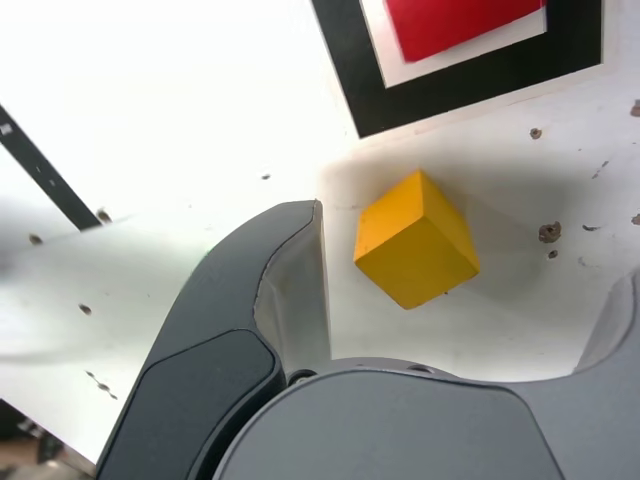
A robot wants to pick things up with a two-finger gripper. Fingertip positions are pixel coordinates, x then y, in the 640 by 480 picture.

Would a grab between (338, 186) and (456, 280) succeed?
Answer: Yes

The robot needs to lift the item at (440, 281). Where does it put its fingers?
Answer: [[359, 273], [499, 193]]

